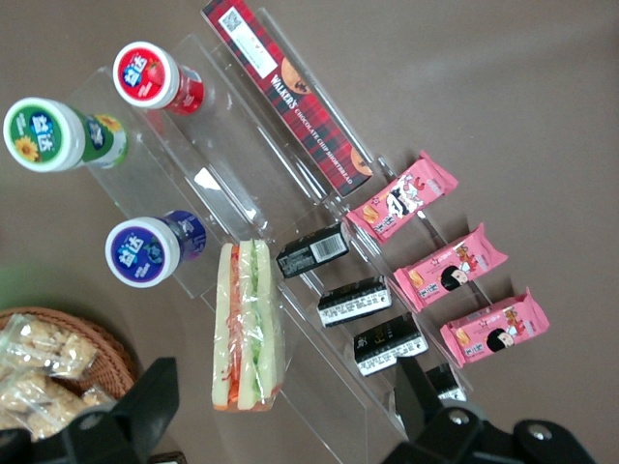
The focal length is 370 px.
The width of the sandwich @ x=249, y=326 is 5.5 cm.
In this image, the depth of the sandwich @ x=249, y=326 is roughly 30.6 cm.
The physical length of the sandwich @ x=249, y=326 comes to roughly 14.9 cm.
